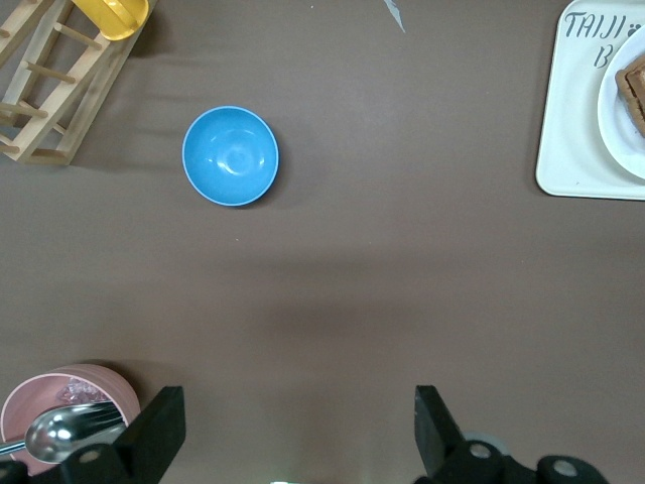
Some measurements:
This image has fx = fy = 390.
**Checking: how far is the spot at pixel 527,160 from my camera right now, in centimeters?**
approx. 56.6 cm

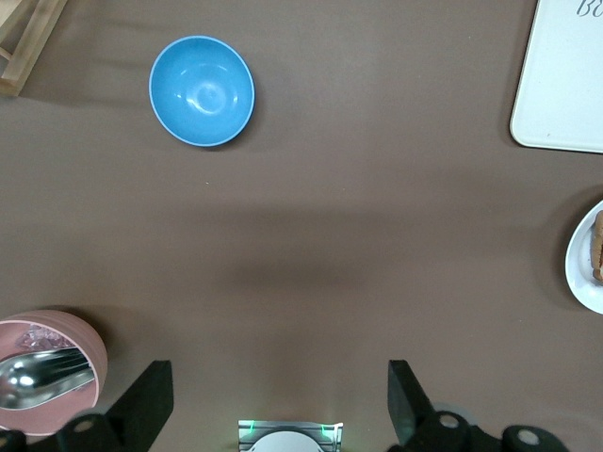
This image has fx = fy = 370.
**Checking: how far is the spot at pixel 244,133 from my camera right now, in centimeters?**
approx. 52.9 cm

